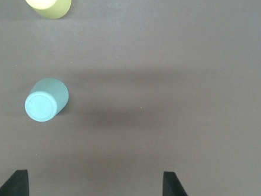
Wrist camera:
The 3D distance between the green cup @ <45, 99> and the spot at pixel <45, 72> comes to 92 mm.
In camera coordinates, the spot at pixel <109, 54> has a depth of 459 mm.
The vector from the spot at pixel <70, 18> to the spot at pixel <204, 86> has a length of 308 mm.
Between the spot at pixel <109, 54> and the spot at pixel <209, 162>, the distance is 337 mm.
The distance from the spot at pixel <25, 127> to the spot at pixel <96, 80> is 186 mm.
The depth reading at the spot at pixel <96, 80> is 470 mm.
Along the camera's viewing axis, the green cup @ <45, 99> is 386 mm out.
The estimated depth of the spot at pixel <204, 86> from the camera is 495 mm.
